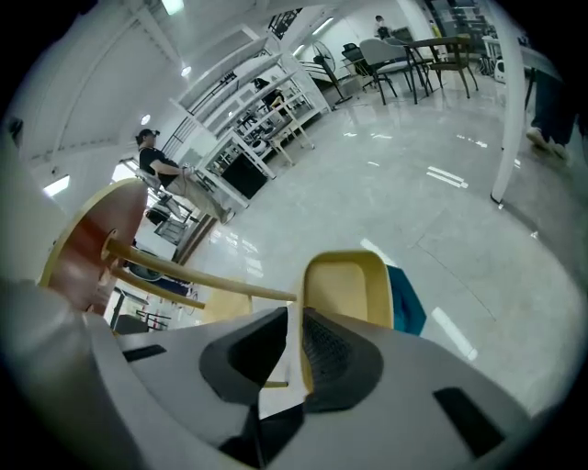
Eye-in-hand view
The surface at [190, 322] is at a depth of 125 cm.
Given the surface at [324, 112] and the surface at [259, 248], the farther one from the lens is the surface at [324, 112].
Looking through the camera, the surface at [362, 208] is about 66 cm away.
